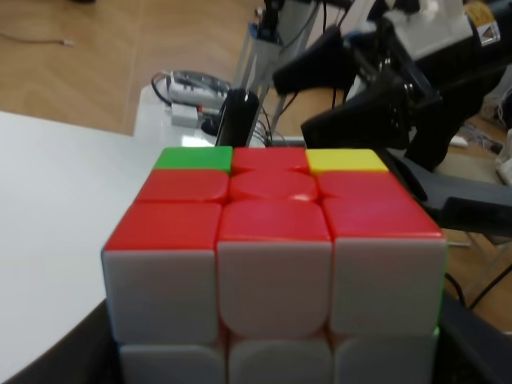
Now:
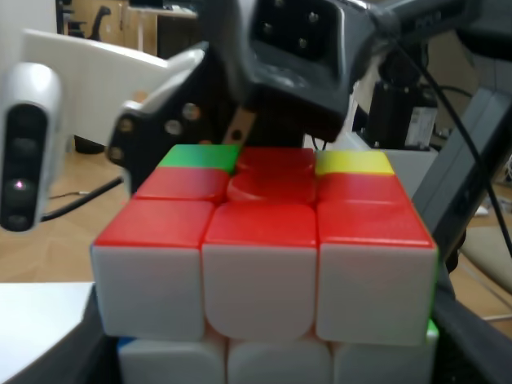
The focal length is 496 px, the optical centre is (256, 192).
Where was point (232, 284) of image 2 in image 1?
moved
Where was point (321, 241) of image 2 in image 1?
moved
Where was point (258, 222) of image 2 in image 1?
moved
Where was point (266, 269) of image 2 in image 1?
moved
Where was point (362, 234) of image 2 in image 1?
moved
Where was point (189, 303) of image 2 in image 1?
moved
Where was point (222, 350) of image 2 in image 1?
moved
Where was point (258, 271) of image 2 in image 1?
moved
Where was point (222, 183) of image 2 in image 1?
moved
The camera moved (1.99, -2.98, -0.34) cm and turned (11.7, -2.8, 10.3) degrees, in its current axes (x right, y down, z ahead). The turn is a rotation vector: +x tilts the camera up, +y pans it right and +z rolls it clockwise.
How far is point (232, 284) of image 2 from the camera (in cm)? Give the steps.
Same point in image 1: it moved, so can't triangulate
Depth ≈ 7.6 cm
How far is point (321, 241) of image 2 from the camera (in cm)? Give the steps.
Same point in image 1: it moved, so can't triangulate
Depth ≈ 7.4 cm
